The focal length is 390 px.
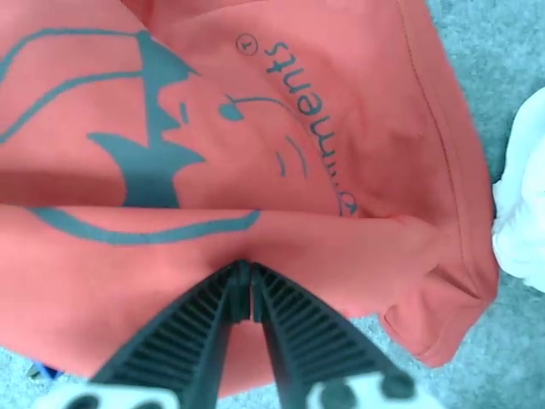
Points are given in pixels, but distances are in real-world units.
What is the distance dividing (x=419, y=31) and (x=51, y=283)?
0.208 meters

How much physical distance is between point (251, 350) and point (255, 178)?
0.207ft

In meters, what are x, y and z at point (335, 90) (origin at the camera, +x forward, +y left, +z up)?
(0.214, -0.039, 0.061)

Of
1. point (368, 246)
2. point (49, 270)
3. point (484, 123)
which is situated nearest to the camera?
point (49, 270)

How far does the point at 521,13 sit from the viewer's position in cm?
21.0

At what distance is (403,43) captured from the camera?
0.688 ft

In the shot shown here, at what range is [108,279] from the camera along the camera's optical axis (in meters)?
0.108

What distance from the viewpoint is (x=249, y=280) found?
12.2 cm

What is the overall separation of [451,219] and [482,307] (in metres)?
0.054

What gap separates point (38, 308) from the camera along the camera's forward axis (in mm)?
105

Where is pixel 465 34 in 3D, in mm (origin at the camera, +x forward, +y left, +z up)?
(213, -109, 92)

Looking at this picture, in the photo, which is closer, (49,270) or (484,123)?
(49,270)

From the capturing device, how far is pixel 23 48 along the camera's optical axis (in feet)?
0.445

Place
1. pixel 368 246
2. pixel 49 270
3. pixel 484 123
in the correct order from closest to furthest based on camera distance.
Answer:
pixel 49 270
pixel 368 246
pixel 484 123

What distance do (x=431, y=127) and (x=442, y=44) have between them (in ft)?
0.146

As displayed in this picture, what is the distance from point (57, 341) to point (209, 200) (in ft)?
0.207

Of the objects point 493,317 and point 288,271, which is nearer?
point 288,271

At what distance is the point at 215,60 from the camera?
205 mm

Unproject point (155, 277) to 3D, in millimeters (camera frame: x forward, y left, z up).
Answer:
(114, 32, -22)

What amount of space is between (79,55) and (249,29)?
101 mm

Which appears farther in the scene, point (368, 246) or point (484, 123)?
point (484, 123)

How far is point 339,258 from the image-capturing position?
15.4 cm

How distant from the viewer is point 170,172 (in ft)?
0.457
